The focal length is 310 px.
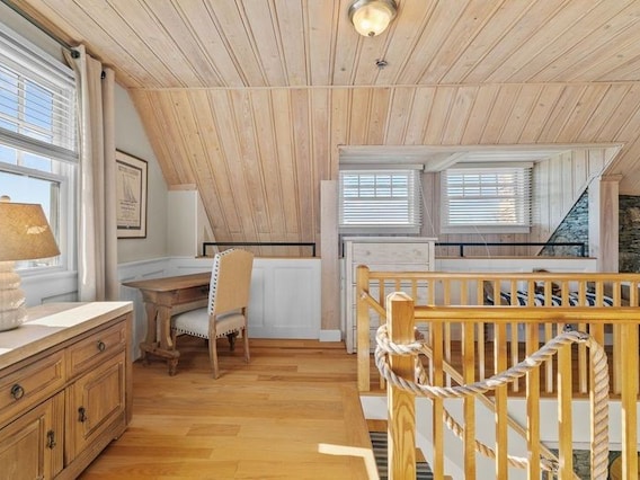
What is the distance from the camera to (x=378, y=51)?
210cm

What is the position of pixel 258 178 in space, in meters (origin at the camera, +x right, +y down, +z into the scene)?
(-0.64, -0.63, 3.22)

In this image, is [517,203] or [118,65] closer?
[118,65]

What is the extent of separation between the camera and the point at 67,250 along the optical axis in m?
2.00

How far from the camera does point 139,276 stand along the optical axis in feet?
8.96

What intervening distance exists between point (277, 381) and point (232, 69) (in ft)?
7.69

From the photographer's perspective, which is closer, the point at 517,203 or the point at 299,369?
the point at 299,369

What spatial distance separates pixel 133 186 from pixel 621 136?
4.49 metres

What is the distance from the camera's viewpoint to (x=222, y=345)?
3.15 m

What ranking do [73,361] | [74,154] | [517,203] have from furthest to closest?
[517,203], [74,154], [73,361]

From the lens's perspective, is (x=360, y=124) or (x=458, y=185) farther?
(x=458, y=185)

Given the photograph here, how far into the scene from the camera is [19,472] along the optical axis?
1075 mm

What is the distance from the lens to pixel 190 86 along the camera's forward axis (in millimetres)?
2513

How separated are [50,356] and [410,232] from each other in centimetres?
368

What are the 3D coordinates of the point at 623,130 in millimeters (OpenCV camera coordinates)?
(2777, -1008, 3011)

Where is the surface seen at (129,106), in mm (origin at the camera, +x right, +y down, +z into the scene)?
(-1638, -1142, 2612)

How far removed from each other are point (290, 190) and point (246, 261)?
1060 millimetres

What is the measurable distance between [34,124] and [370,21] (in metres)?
1.99

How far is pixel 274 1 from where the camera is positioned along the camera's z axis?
1631mm

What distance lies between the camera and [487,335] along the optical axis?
3.23 m

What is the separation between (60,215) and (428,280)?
2.48 meters

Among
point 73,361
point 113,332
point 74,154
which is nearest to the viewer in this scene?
point 73,361

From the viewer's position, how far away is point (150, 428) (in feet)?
5.79
